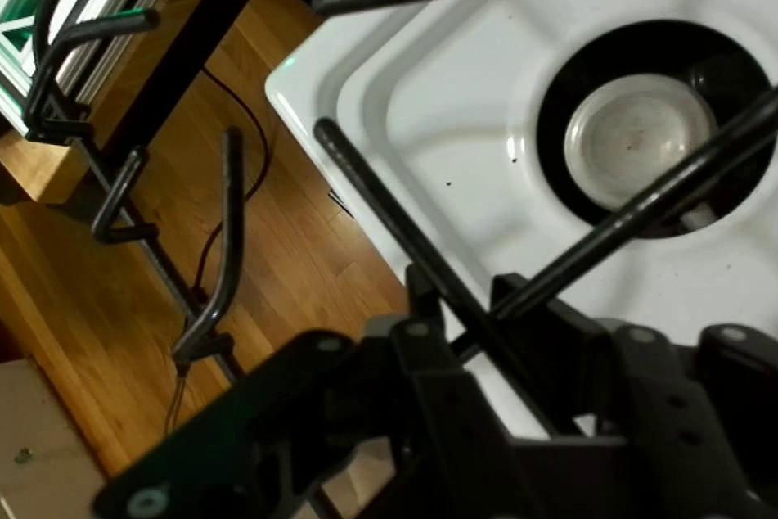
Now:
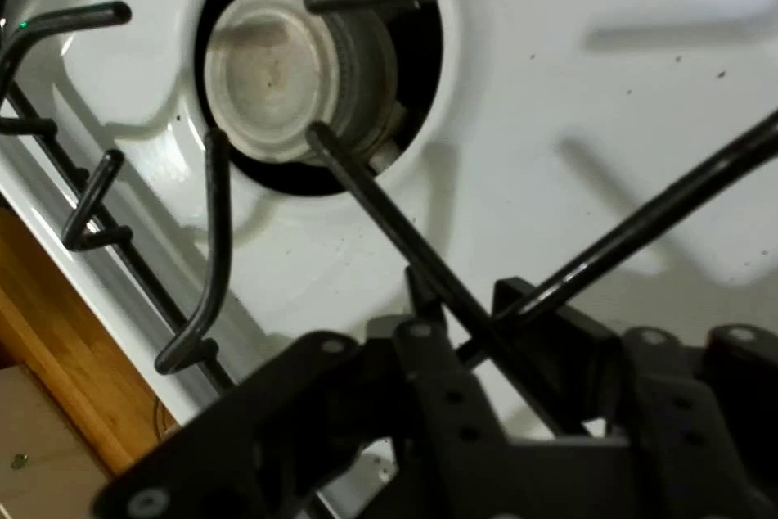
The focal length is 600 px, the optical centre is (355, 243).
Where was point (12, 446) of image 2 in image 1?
[15, 441]
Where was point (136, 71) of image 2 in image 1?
[476, 119]
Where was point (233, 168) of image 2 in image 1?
[557, 204]
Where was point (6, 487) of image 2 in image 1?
[8, 481]
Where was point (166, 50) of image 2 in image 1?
[510, 106]
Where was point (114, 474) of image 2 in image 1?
[109, 477]
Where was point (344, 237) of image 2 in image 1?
[658, 275]
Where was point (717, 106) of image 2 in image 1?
out of view
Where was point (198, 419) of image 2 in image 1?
on the gripper
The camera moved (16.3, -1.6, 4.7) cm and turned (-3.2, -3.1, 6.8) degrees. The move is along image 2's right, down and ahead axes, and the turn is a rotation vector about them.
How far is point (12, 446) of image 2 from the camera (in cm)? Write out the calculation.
In image 1: (15, 441)
Lens distortion: small
Corrected for the turn = (15, 441) rotated by (3.2, 3.1, -6.8) degrees = (85, 435)
Disparity in x = 85 - 12 = 73 px
Pixels from centre = 85 - 355 = -270 px
Depth = (focal length * move right - pixels from centre * move ahead) / disparity = (600 * 16.3 - (-270) * 4.7) / 73 = (9780 - (-1269)) / 73 = 11049 / 73 = 151.4 cm
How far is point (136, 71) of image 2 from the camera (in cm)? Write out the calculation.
In image 1: (476, 119)
Lens distortion: small
Corrected for the turn = (476, 119) rotated by (3.2, 3.1, -6.8) degrees = (494, 66)
Disparity in x = 494 - 136 = 358 px
Pixels from centre = 494 - 355 = 139 px
Depth = (focal length * move right - pixels from centre * move ahead) / disparity = (600 * 16.3 - 139 * 4.7) / 358 = (9780 - 653.3) / 358 = 9126.7 / 358 = 25.5 cm
